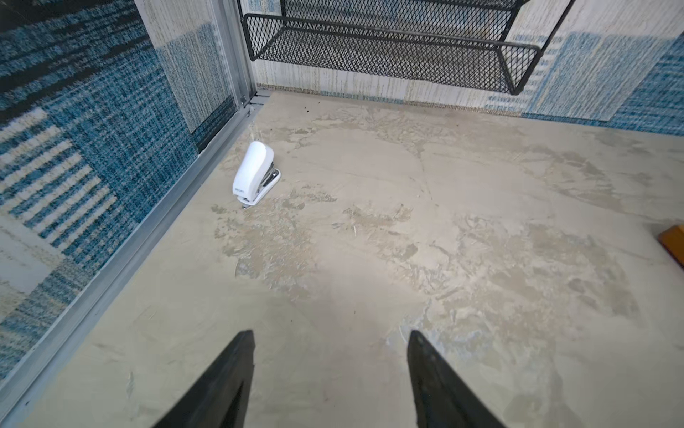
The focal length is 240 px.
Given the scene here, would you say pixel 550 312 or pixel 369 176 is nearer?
pixel 550 312

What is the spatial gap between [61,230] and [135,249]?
61mm

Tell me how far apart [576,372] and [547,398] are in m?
0.032

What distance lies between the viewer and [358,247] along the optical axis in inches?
8.96

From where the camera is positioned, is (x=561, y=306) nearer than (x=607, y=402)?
No

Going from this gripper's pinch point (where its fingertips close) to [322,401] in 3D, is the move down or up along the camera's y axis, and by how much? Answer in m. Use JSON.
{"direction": "down", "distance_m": 0.067}

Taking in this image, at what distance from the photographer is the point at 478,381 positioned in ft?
0.532

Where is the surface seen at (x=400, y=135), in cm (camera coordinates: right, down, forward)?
(10.0, -9.8, 34.5)

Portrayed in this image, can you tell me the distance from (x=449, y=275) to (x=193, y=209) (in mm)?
262

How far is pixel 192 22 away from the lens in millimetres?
346

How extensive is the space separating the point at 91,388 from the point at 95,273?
13.3 centimetres

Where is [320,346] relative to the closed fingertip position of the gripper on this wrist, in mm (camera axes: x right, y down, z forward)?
(-8, 44, 80)

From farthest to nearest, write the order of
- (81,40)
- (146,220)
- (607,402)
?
(146,220) > (81,40) > (607,402)

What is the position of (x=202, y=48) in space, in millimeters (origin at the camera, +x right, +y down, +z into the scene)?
(-198, -229, 369)

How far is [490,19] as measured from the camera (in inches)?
11.92

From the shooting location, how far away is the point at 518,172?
29.6 cm

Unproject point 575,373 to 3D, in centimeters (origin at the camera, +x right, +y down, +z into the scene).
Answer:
(17.0, 10.7, 16.5)

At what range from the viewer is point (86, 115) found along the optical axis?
239mm

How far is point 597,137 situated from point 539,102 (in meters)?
0.092

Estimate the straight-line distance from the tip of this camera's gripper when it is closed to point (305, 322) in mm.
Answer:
98

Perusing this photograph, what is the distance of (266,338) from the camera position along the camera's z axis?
0.584 feet

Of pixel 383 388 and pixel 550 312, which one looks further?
pixel 550 312

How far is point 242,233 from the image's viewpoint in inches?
9.35

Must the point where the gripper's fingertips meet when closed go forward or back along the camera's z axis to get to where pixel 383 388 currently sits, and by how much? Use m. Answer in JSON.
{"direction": "forward", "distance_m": 0.064}

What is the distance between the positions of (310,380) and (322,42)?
14.98 inches

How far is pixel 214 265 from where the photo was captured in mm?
216

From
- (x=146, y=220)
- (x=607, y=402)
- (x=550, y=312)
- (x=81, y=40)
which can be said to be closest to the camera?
(x=607, y=402)
